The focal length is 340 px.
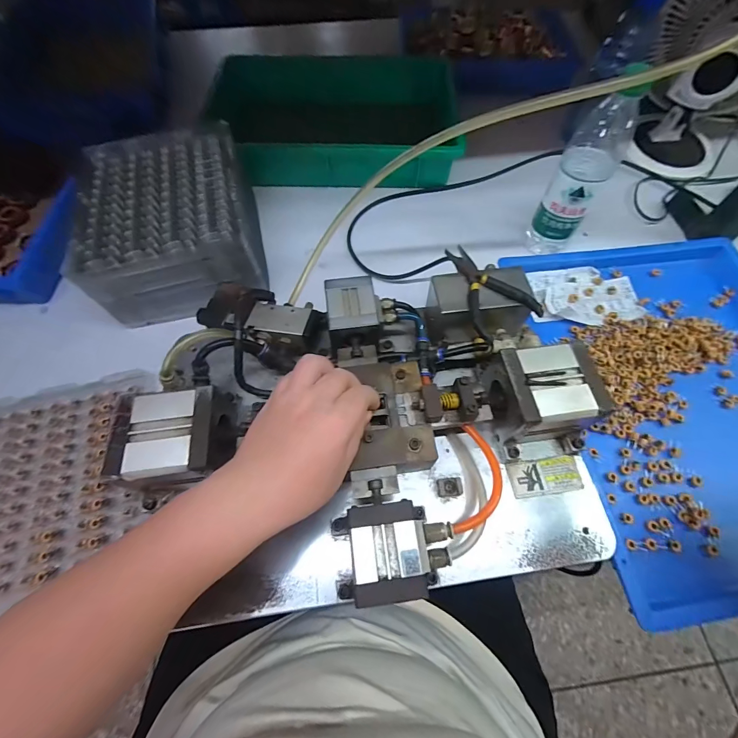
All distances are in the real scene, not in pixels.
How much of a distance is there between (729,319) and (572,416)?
37.5cm

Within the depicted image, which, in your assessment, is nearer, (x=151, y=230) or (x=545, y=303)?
(x=151, y=230)

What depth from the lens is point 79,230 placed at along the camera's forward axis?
0.428 metres

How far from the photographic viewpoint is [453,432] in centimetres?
36.2

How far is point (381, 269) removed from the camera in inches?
20.49

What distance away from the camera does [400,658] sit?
0.317m

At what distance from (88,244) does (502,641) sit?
0.734 m

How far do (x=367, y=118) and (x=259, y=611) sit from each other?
81.7 centimetres

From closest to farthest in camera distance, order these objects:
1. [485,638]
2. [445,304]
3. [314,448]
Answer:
[314,448]
[445,304]
[485,638]

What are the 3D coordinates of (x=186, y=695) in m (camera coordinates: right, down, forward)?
(-0.193, 0.346, 0.365)

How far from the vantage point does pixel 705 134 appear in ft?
2.061

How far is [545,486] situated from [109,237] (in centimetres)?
56.6

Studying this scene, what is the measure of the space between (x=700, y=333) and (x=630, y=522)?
0.277 m

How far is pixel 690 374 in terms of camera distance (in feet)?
1.429

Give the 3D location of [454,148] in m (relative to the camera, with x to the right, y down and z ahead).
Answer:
(0.136, -0.353, 0.551)

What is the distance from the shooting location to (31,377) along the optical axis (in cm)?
52.2

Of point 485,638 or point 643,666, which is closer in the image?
point 485,638

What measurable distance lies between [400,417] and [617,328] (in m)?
0.346

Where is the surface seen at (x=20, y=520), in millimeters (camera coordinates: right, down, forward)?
(-351, 152, 347)

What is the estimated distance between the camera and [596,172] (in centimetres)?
42.8

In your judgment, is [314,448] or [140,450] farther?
[140,450]

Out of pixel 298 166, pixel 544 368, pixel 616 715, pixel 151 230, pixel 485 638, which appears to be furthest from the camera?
pixel 616 715

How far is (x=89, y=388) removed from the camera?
41.3 cm
